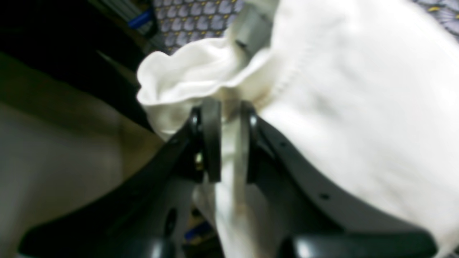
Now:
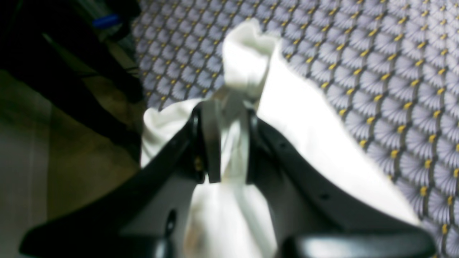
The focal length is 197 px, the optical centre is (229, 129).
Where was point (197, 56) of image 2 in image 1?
[213, 4]
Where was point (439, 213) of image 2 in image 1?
out of view
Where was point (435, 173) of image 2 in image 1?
out of view
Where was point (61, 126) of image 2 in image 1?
[121, 128]
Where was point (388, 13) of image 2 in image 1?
out of view
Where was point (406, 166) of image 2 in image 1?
out of view
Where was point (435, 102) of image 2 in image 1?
out of view
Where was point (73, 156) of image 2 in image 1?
[133, 152]
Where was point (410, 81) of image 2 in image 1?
out of view
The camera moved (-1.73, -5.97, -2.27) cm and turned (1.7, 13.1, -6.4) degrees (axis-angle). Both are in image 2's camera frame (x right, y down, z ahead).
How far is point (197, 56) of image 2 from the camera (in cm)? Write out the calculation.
Same point in image 1: (213, 4)
Lens distortion: small
Corrected for the turn = (213, 4) rotated by (-1.7, -13.1, 6.4) degrees = (181, 4)
Parallax in y = 4 - 56 = -52 px
Pixels from centre = 4 - 129 = -125 px
Depth = (focal length · move down - pixels from centre · move ahead) / parallax = (197 · (-5.97) - (-125) · (-2.27)) / (-52) = (-1176.09 - 283.75) / (-52) = -1459.84 / (-52) = 28.1 cm
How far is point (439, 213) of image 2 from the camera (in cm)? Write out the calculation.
Same point in image 1: out of view, so can't triangulate
Depth by eye ≈ 16.8 cm
